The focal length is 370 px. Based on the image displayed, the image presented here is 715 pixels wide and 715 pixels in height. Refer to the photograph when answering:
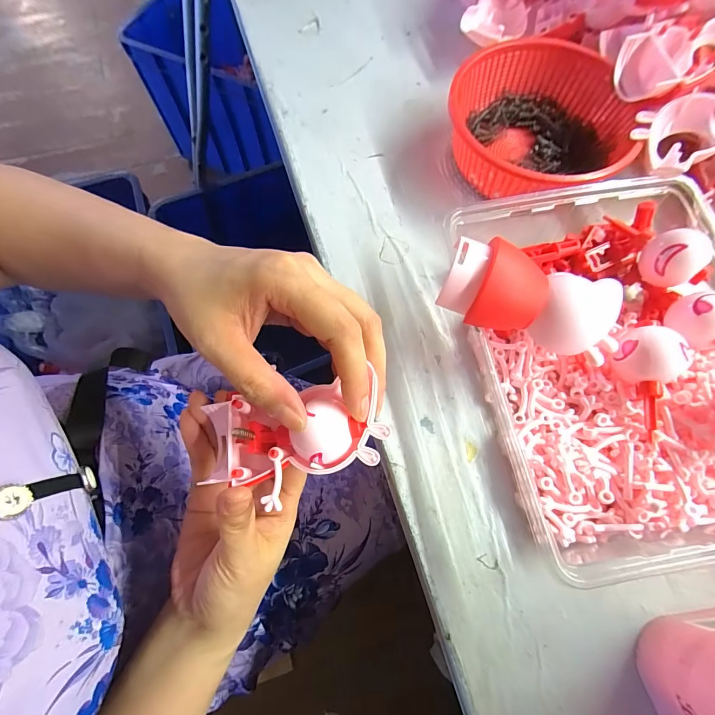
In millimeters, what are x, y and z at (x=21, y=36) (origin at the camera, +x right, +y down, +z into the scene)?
(-1459, -1376, 1712)

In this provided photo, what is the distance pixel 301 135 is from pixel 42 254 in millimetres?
216

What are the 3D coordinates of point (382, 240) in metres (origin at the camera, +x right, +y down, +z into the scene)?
(0.019, -0.087, 0.290)

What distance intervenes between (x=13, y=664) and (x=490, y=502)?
9.73 inches

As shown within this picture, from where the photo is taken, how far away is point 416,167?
0.322m

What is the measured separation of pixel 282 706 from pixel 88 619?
2.595 ft

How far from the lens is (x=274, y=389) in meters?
0.169

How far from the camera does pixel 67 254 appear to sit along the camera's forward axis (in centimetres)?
24.4

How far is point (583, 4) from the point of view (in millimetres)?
320

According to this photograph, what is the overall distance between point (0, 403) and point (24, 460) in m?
0.034

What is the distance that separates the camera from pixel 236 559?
193 millimetres

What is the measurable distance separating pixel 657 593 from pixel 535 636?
2.98 inches

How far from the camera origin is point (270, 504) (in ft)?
0.589

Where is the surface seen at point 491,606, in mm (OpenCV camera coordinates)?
(75, 141, 197)

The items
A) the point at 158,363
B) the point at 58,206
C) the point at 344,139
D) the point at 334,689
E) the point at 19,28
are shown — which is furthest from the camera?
the point at 19,28

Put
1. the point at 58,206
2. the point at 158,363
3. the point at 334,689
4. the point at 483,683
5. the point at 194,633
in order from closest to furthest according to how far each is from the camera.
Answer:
1. the point at 483,683
2. the point at 194,633
3. the point at 58,206
4. the point at 158,363
5. the point at 334,689

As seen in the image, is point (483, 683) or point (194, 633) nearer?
point (483, 683)

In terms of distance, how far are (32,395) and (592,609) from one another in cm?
34.8

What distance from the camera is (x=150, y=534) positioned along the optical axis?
27.8cm

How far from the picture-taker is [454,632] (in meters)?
0.192

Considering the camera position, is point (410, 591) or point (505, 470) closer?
point (505, 470)

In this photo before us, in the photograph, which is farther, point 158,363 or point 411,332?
point 158,363

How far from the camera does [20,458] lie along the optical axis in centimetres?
19.3
